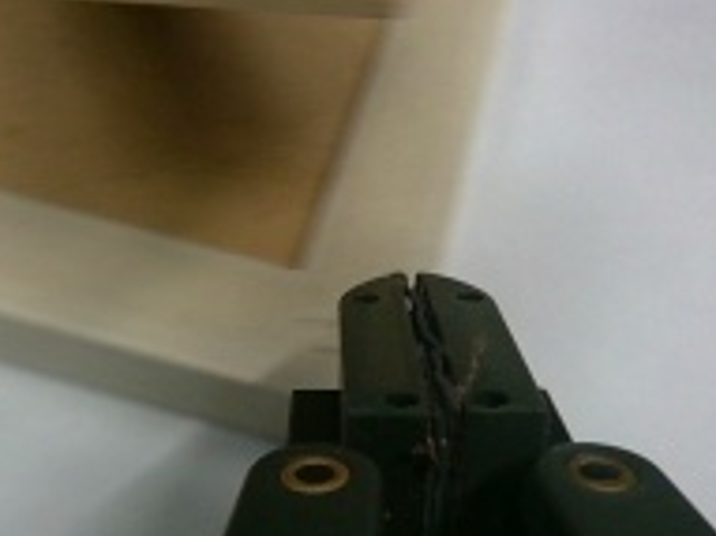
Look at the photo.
Q: Depth to the spot at column 268, row 46, please.
A: around 18.3 centimeters
Q: What is the distance between the spot at column 170, row 290 and the spot at column 470, row 421, measured point to point?
A: around 7.9 centimeters
Q: For the log: distance between the spot at column 76, row 200 and the spot at column 268, row 46?
A: around 5.7 centimeters
Q: I need to know which of the spot at column 121, row 519 and the spot at column 76, row 200 is farther from the camera.
A: the spot at column 76, row 200
Q: What's the distance to the spot at column 16, row 163 from the camera position?
A: around 15.8 centimeters
Q: Work out how far the spot at column 470, row 421 is from the camera's viewpoint.
A: around 7.8 centimeters
